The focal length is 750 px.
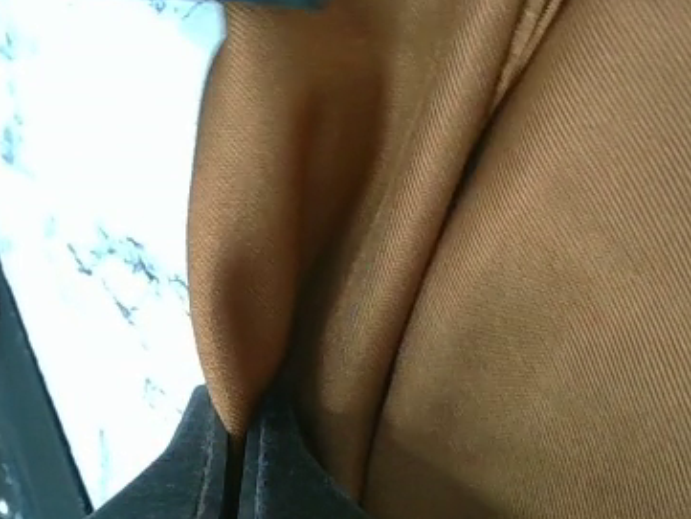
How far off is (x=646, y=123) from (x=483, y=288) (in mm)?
33

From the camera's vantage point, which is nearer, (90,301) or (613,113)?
(613,113)

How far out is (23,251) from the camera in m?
0.34

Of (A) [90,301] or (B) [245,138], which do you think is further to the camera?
(A) [90,301]

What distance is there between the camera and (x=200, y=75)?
0.20m

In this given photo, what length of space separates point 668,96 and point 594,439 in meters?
0.05

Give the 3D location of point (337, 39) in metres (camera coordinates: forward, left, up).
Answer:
(0.122, 0.001, 0.035)

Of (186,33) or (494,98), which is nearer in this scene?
(494,98)

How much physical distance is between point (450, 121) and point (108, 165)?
169 millimetres

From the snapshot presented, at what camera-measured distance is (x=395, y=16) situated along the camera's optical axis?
12.6 cm

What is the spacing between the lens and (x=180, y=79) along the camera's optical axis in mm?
210

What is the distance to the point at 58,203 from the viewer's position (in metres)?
0.30

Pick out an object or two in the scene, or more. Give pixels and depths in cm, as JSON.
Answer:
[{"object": "napkin", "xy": [619, 225], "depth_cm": 10.3}]

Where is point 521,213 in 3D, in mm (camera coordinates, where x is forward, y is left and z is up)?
(114, -26, 7)

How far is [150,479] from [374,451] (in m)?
0.05

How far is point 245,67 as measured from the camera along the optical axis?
0.12 metres

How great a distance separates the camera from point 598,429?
104mm

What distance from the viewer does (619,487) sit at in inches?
4.03
